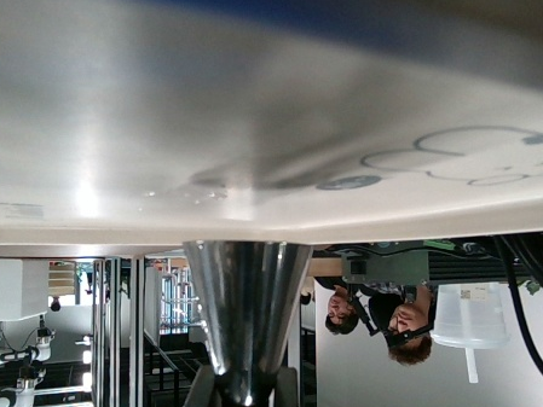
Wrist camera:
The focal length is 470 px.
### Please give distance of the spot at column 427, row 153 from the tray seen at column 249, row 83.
5.7 centimeters or so.

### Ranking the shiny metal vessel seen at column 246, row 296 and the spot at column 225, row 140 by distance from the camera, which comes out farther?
the shiny metal vessel seen at column 246, row 296

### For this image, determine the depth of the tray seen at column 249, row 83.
Roughly 6.6 centimeters from the viewpoint.

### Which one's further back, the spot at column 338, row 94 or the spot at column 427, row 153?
The spot at column 427, row 153 sits farther back.

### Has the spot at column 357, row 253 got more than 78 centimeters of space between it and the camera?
no

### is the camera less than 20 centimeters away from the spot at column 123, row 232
no

